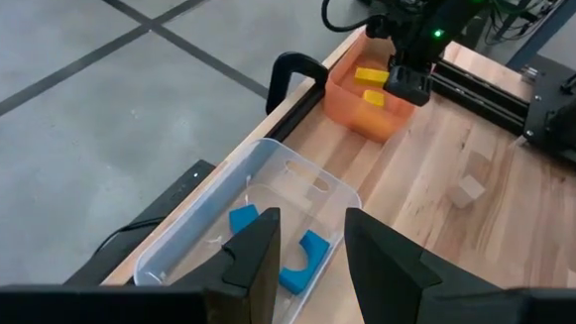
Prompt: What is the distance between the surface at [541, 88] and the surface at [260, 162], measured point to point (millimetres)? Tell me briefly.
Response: Just about 549 mm.

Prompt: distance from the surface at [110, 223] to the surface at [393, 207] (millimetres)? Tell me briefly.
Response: Around 1161 mm.

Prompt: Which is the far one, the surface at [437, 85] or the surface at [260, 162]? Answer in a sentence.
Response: It would be the surface at [437, 85].

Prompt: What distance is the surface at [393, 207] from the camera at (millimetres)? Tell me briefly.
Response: Approximately 424 mm.

